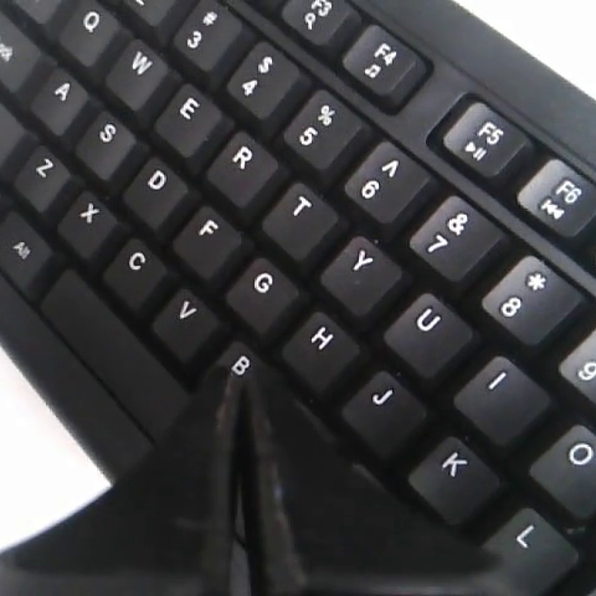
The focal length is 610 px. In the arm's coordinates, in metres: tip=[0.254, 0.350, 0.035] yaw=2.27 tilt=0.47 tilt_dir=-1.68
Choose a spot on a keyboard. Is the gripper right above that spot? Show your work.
Keyboard: at (349, 195)
Spot straight below the gripper: (276, 413)
Gap right in the picture ≈ 0.015 m
Gap up in the picture ≈ 0.051 m
Picture right, in the arm's axes = (cos(yaw), sin(yaw)) = (cos(2.27), sin(2.27)) = (-0.644, 0.765)
Picture up, in the arm's axes = (-sin(yaw), cos(yaw)) = (-0.765, -0.644)
Move = gap right · picture right + gap up · picture up = 0.015 · (-0.644, 0.765) + 0.051 · (-0.765, -0.644) = (-0.049, -0.021) m
Goal = tip + move = (0.254, 0.350) + (-0.049, -0.021) = (0.205, 0.329) m
Length of the move = √((-0.049)² + (-0.021)²) = 0.053 m
Lined up (within 0.02 m)? 0.053 ≥ 0.02, so no
